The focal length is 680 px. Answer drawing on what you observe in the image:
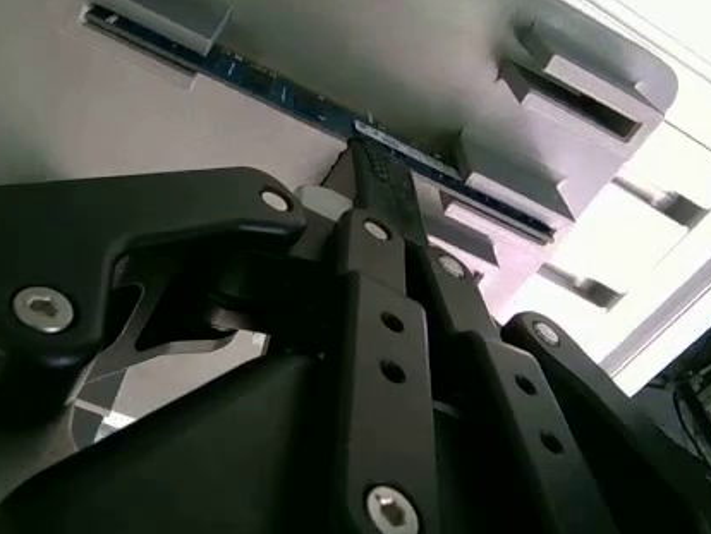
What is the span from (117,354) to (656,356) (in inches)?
8.58

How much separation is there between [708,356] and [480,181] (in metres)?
1.206

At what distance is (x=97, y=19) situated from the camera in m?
0.154

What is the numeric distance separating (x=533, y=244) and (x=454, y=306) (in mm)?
86

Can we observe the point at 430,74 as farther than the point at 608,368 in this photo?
No

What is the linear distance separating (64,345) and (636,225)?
0.658 ft

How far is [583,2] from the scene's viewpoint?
0.186 m

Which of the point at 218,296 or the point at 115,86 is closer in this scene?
the point at 218,296

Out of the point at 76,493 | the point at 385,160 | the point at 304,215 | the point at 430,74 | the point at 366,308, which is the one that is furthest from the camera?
the point at 430,74

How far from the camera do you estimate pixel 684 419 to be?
121.6 cm

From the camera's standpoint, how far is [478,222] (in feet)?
0.630

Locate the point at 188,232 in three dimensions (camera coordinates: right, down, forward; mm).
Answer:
(-25, -5, 100)

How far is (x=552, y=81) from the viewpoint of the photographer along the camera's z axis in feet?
0.603

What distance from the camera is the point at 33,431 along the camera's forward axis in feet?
0.245

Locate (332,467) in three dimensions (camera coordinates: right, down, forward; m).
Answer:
(-0.002, 0.020, 0.070)

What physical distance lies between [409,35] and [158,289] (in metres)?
0.115

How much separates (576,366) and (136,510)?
0.082 metres

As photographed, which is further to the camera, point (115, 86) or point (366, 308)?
point (115, 86)

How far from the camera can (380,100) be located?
7.69 inches

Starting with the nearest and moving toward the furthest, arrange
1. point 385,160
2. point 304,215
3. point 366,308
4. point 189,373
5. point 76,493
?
1. point 76,493
2. point 366,308
3. point 304,215
4. point 385,160
5. point 189,373

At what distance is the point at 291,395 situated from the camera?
0.085 m

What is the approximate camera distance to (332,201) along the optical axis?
0.140m

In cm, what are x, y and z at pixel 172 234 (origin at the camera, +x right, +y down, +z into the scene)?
(-2.7, -0.5, 9.7)
